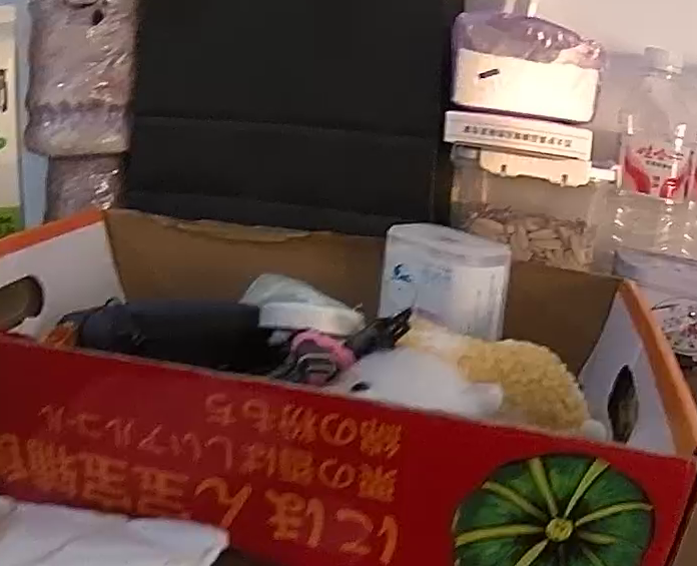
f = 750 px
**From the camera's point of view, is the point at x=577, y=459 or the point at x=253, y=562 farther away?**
The farther one is the point at x=253, y=562.

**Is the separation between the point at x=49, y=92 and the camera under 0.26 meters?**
no

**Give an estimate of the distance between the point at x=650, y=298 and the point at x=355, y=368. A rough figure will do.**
Best guess: 0.32 meters.

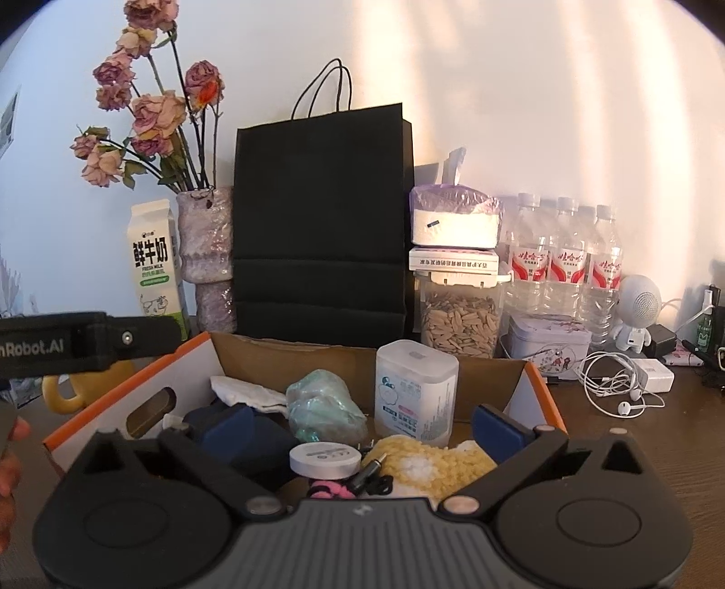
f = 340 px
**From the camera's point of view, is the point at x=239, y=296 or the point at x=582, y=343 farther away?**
The farther one is the point at x=239, y=296.

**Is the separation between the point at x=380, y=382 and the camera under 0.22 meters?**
no

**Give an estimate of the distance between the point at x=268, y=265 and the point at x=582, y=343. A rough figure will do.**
Best guess: 0.44 meters.

